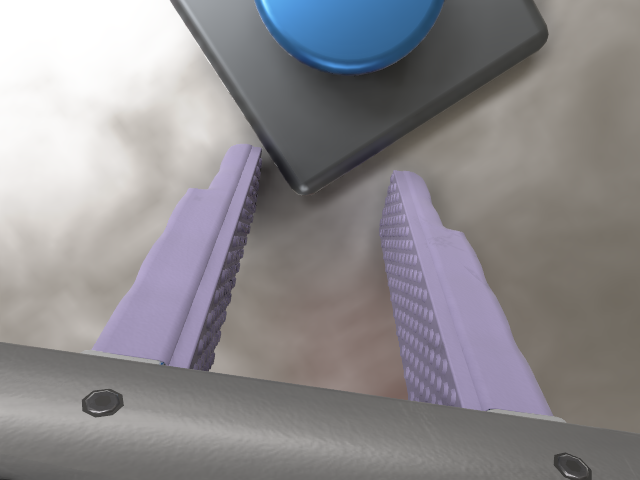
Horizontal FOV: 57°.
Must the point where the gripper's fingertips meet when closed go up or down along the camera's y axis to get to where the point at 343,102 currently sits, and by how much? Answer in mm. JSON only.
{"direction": "up", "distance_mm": 28}

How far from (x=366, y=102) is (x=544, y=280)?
0.09m

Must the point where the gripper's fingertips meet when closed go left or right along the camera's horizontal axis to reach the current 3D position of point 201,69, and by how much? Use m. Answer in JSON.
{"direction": "left", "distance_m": 0.042}

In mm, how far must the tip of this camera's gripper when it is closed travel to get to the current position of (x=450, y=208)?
47

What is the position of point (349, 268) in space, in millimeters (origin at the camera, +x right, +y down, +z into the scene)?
(11, 10, 217)

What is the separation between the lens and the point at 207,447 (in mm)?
67

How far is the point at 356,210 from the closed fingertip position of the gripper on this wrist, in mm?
15

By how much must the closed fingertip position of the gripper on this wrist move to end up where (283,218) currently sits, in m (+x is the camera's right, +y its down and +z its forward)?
(-0.014, 0.010, 0.006)

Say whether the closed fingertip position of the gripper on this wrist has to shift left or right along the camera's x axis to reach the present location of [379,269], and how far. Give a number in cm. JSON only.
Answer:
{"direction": "right", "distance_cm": 2.1}

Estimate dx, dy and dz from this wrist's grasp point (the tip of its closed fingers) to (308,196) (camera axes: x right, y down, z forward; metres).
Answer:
(-0.005, 0.002, 0.004)

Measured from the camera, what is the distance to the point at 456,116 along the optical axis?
20.6 cm

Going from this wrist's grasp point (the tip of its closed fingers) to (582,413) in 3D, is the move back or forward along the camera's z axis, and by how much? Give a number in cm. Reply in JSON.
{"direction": "forward", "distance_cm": 2.1}

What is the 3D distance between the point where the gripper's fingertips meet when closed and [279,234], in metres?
0.02

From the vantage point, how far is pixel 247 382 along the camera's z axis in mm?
78

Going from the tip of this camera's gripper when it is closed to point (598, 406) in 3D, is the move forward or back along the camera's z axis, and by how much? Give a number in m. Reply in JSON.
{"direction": "forward", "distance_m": 0.020}

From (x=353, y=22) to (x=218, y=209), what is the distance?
6.5 cm

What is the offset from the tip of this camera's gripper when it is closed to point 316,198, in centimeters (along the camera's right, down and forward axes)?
(-0.2, 0.3, 0.4)

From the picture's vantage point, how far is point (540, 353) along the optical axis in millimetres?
224

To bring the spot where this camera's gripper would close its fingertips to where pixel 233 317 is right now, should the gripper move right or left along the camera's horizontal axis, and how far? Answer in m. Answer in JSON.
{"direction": "left", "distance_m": 0.033}
